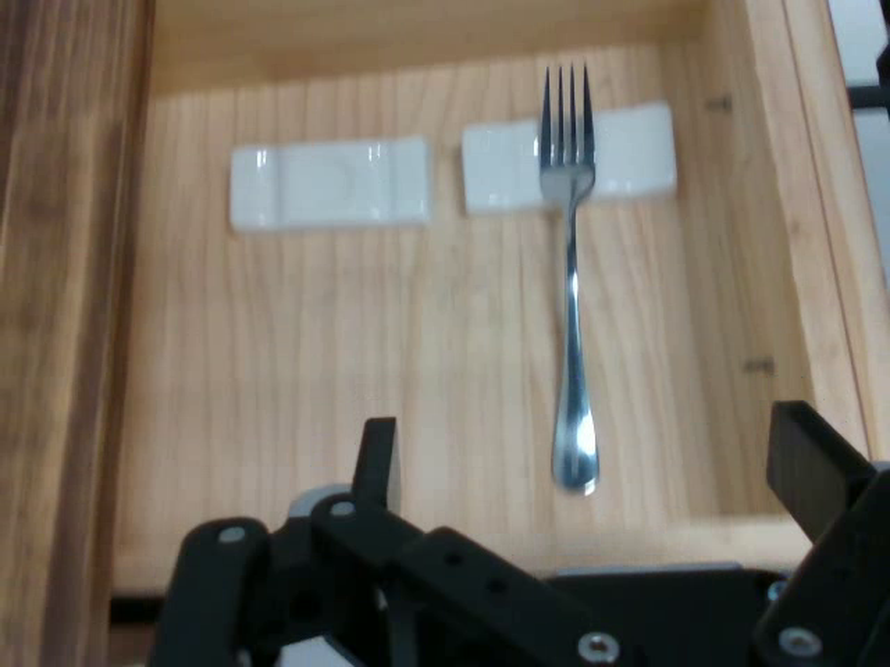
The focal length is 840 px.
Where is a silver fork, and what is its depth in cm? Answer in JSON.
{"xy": [566, 163], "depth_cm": 40.3}
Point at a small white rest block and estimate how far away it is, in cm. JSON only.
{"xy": [335, 184], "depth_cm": 42.2}
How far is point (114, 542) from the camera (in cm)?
30.3
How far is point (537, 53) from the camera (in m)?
0.446
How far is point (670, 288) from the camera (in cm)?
40.0
